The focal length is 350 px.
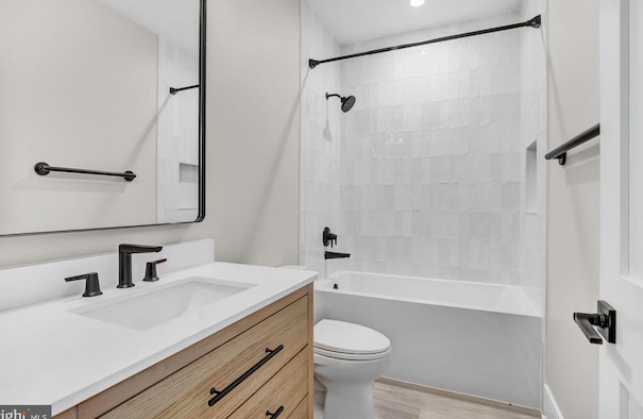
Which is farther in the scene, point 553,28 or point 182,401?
point 553,28

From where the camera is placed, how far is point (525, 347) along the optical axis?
1915 millimetres

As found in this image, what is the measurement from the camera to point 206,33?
155 cm

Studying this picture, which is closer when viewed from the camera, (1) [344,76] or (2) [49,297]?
(2) [49,297]

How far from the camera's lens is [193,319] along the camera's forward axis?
0.77 m

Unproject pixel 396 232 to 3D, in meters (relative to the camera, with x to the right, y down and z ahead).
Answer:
(0.67, 0.20, 3.07)

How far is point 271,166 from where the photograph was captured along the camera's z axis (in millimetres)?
2090

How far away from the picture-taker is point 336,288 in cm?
279

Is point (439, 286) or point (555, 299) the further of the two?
point (439, 286)

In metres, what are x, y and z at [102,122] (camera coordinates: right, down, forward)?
(-0.70, -0.28, 1.10)

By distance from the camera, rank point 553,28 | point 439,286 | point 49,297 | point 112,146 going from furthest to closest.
point 439,286 → point 553,28 → point 112,146 → point 49,297

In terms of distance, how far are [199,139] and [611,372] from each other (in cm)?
150

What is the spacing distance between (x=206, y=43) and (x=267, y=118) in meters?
0.58

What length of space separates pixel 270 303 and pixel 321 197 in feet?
6.16

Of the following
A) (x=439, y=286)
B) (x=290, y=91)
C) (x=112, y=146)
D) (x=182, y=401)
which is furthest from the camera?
(x=439, y=286)

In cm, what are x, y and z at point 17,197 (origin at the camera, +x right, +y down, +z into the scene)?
(-79, -3, 89)

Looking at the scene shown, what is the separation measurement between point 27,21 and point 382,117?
2.58m

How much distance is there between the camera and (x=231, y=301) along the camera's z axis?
0.91 m

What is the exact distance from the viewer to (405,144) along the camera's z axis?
3016 millimetres

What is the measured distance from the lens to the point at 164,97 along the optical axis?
1.32m

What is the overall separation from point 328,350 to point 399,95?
2238mm

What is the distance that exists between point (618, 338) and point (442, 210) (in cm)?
235

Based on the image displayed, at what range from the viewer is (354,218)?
3221 millimetres
